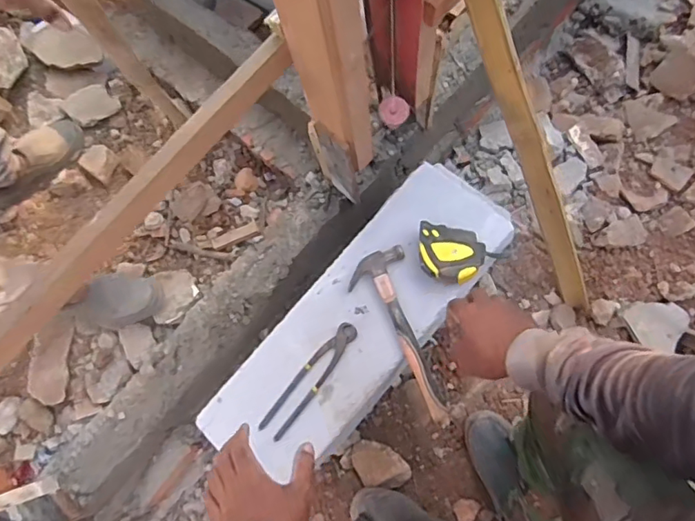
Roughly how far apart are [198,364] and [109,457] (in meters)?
0.24

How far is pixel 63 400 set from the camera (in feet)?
4.24

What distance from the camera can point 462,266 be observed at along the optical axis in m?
0.86

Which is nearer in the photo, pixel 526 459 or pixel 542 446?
pixel 542 446

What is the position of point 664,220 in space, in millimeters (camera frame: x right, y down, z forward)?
(733, -94, 1243)

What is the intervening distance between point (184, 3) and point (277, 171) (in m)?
0.44

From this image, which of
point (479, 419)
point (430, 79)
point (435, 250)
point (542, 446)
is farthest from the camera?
point (479, 419)

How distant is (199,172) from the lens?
1.44 metres

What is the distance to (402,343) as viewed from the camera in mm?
890

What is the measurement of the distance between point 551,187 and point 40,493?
108.1 cm

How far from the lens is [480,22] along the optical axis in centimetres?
73.0

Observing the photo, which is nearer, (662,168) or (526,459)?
(526,459)

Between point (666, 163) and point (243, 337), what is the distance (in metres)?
1.05

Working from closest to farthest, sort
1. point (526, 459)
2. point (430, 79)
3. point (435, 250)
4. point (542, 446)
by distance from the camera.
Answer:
1. point (542, 446)
2. point (526, 459)
3. point (435, 250)
4. point (430, 79)

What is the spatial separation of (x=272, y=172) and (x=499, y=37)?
788mm

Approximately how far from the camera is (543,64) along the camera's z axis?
1.44 m

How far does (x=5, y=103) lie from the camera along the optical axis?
137.0 cm

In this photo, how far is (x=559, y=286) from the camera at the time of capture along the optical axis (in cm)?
121.4

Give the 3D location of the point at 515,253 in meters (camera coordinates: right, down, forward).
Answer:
(0.384, -0.018, 1.238)

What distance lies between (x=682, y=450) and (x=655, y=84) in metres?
1.19

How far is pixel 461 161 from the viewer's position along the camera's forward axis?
4.426ft

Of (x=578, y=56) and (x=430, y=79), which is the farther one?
(x=578, y=56)

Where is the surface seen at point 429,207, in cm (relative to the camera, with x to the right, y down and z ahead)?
(14.2, -9.3, 93.6)
